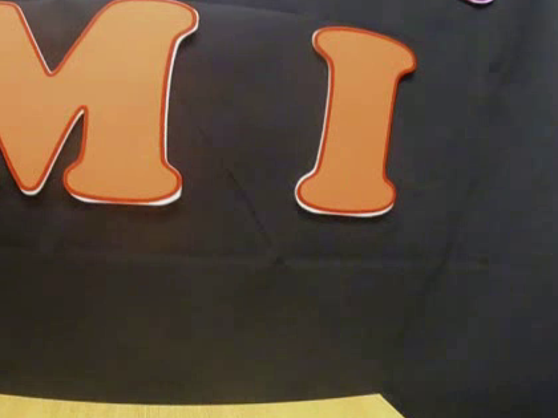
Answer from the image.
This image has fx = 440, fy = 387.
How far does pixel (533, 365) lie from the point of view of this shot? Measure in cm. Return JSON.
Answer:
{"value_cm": 64.6}
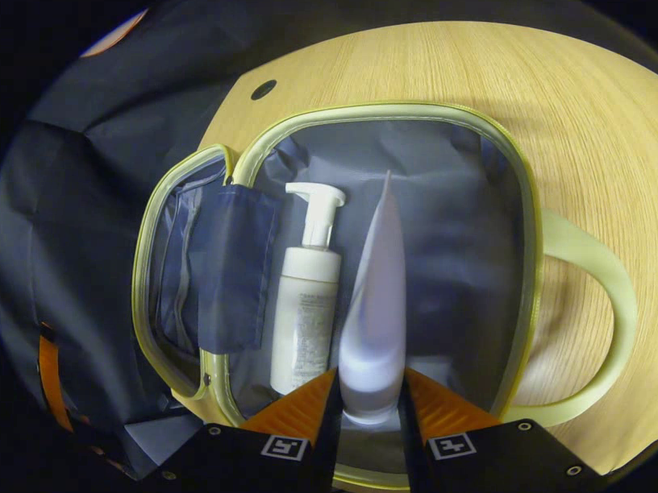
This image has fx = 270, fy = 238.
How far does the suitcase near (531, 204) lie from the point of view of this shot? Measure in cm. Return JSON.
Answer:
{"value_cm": 9.8}
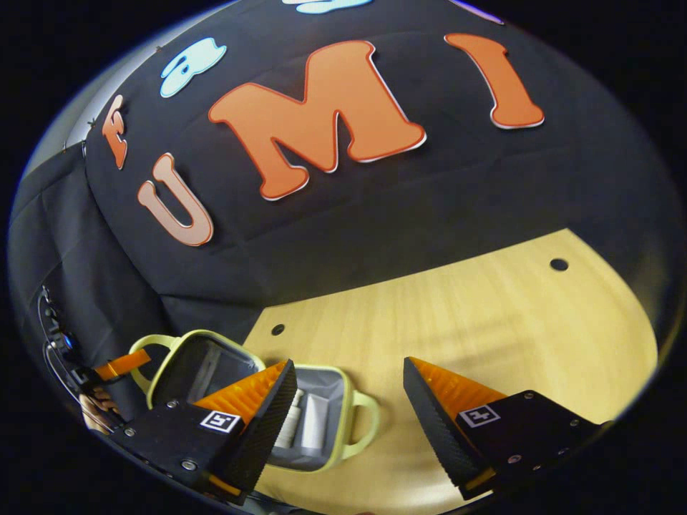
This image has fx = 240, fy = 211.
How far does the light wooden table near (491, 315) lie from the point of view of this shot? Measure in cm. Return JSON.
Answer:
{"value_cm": 42.1}
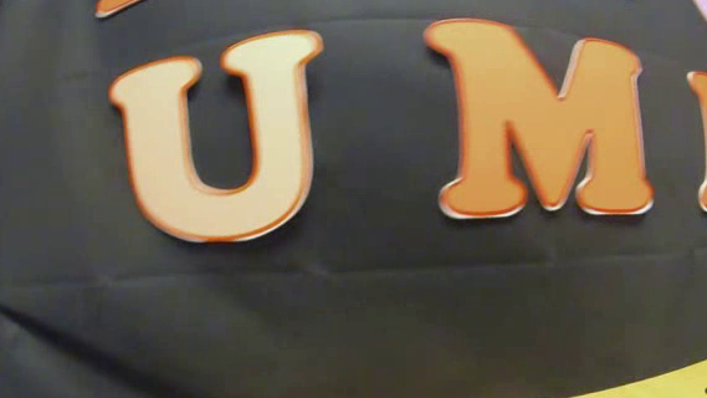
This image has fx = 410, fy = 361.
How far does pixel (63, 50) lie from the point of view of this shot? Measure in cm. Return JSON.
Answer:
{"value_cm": 53.9}
